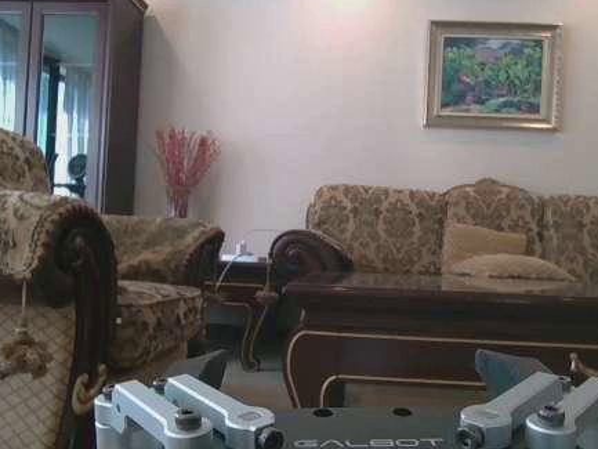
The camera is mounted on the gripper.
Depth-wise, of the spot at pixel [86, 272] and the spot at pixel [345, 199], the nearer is the spot at pixel [86, 272].
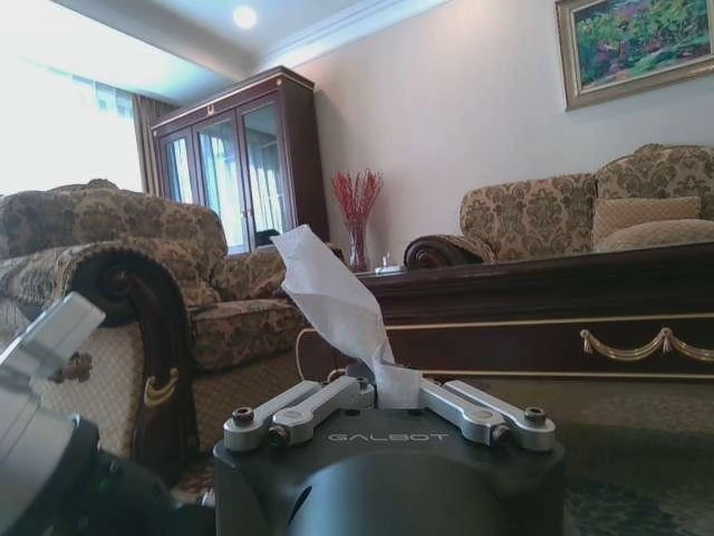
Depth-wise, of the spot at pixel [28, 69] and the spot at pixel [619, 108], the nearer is the spot at pixel [619, 108].
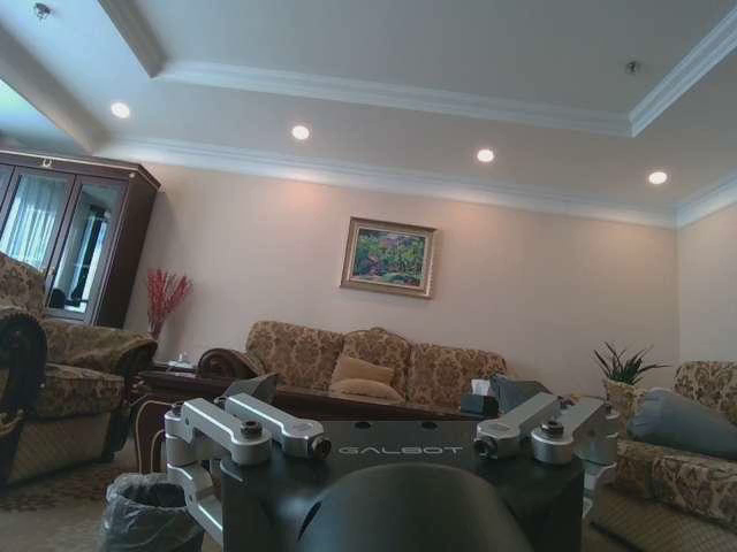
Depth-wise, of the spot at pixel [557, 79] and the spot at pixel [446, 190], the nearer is the spot at pixel [557, 79].
